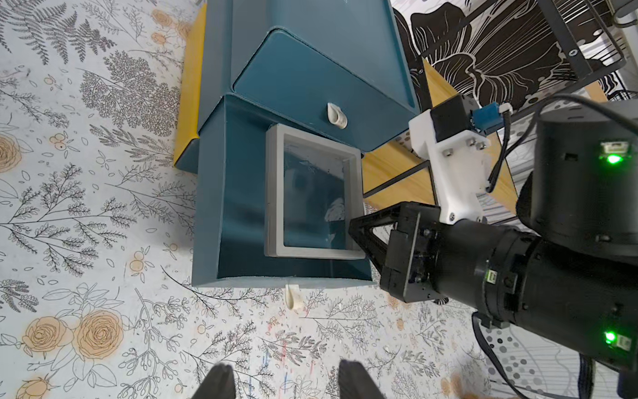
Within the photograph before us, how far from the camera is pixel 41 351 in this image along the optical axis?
0.228 meters

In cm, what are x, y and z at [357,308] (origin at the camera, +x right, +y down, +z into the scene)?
(6.0, 16.4, 50.5)

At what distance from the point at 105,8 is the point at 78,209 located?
0.261 metres

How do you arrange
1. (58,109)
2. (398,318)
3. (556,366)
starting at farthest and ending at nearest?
(556,366)
(398,318)
(58,109)

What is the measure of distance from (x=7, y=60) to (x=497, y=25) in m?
0.727

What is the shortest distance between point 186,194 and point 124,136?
0.306 ft

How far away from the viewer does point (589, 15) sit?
23.12 inches

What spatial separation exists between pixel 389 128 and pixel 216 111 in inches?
7.40

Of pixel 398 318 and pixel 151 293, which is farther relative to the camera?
pixel 398 318

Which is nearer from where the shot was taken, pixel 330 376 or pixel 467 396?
pixel 330 376

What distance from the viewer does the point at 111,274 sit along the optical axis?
0.281m

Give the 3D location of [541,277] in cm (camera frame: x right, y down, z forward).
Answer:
(12.3, 4.1, 18.9)

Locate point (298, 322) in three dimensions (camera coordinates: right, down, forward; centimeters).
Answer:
(-2.9, 15.6, 41.6)

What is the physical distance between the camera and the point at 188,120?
0.334m

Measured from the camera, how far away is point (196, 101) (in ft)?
1.067

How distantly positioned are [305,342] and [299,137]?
26.7cm

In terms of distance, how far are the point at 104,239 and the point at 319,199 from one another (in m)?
0.220

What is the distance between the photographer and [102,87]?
33.4 cm

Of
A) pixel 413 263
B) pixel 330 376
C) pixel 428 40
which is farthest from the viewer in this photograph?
pixel 428 40

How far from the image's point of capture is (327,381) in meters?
0.416

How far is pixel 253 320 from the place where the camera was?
371 mm

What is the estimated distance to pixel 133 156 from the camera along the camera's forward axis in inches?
13.11

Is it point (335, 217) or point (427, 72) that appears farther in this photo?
point (427, 72)
